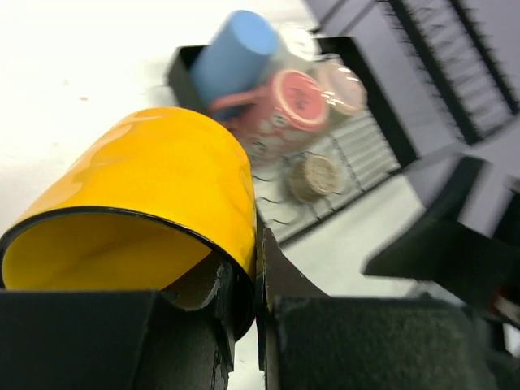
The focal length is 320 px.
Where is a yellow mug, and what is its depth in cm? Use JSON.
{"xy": [158, 195], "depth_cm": 10.0}
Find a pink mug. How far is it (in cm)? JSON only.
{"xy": [286, 114], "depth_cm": 35.4}
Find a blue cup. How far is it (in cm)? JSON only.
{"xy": [228, 68], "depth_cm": 36.5}
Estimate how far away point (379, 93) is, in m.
0.63
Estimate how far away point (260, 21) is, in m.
0.36
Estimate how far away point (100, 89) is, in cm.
40.2
